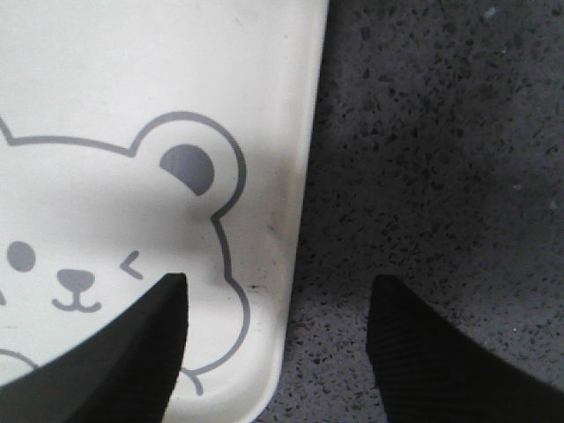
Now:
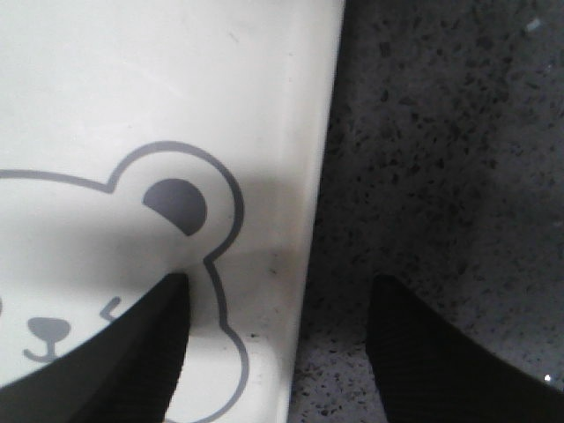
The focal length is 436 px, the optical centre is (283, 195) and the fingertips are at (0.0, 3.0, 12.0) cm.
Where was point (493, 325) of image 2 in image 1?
[464, 280]
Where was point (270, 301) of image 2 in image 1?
[269, 256]
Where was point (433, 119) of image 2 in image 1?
[407, 93]
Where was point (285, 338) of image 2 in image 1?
[281, 292]
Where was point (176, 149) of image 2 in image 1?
[189, 118]
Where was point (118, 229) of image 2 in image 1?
[138, 190]
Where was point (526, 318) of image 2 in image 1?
[494, 273]
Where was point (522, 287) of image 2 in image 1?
[489, 244]
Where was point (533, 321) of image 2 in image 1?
[500, 276]
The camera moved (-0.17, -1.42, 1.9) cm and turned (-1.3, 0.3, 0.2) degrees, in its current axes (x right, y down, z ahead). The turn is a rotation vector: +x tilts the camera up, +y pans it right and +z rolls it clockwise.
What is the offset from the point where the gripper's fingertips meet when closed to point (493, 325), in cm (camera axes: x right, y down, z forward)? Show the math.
In image 1: (464, 280)
Lens distortion: small
Without the rotation = (464, 280) rotated by (1.3, -0.3, -0.2) degrees = (461, 269)
Shift in y = 269 - 325 = -56 px
Pixels from centre = 269 - 195 = 74 px
Depth = (focal length × move down - pixels from centre × move ahead) / shift = (436 × (-1.42) - 74 × 1.9) / (-56) = (-619.12 - 140.6) / (-56) = -759.72 / (-56) = 13.6 cm
Right of the camera = (x - centre x) × depth / focal length = (493 - 283) × 13.6 / 436 = 6.6 cm
Down from the camera = (y - centre y) × depth / focal length = (325 - 195) × 13.6 / 436 = 4.1 cm
From the fingertips = (right, down, depth) - fingertips = (6.6, 4.1, 13.6) - (0.0, 3.0, 12.0) = (6.6, 1.1, 1.6) cm
Between the fingers? no
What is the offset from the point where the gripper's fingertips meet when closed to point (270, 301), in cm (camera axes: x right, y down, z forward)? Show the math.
In image 1: (269, 256)
Lens distortion: small
Without the rotation = (269, 256) rotated by (1.3, -0.3, -0.2) degrees = (267, 246)
Shift in y = 246 - 301 = -55 px
Pixels from centre = 246 - 195 = 51 px
Depth = (focal length × move down - pixels from centre × move ahead) / shift = (436 × (-1.42) - 51 × 1.9) / (-55) = (-619.12 - 96.9) / (-55) = -716.02 / (-55) = 13.0 cm
Right of the camera = (x - centre x) × depth / focal length = (270 - 283) × 13.0 / 436 = -0.4 cm
Down from the camera = (y - centre y) × depth / focal length = (301 - 195) × 13.0 / 436 = 3.2 cm
From the fingertips = (right, down, depth) - fingertips = (-0.4, 3.2, 13.0) - (0.0, 3.0, 12.0) = (-0.4, 0.2, 1.0) cm
Between the fingers? maybe
